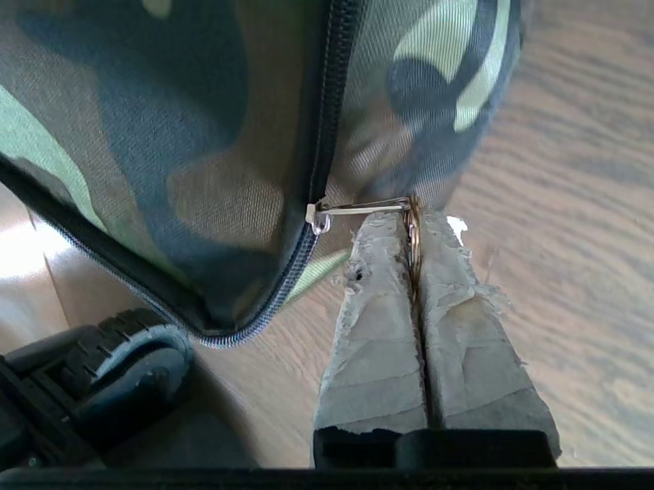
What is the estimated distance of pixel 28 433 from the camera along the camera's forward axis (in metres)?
0.44

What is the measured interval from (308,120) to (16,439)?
467 millimetres

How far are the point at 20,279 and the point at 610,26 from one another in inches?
45.56

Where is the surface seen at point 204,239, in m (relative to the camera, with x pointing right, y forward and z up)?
(-0.048, 0.180, 0.002)

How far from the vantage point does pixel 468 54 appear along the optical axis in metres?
0.17

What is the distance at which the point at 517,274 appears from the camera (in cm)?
27.2

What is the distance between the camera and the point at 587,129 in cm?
21.4

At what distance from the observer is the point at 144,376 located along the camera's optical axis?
55.4 centimetres

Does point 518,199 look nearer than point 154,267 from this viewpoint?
No

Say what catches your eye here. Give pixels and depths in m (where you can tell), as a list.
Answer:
- zip (328,102): 0.122 m
- thin metal ring (414,231)

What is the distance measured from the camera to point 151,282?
21.3 centimetres

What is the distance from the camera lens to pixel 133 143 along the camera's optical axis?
171 millimetres

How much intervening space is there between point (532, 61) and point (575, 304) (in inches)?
5.69

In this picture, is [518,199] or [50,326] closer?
[518,199]

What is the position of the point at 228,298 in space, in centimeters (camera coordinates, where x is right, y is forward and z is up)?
(-4.1, 18.9, -2.3)

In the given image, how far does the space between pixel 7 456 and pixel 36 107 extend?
37.6cm

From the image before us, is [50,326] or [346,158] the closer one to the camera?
[346,158]

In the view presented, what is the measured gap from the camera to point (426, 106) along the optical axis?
0.16 m
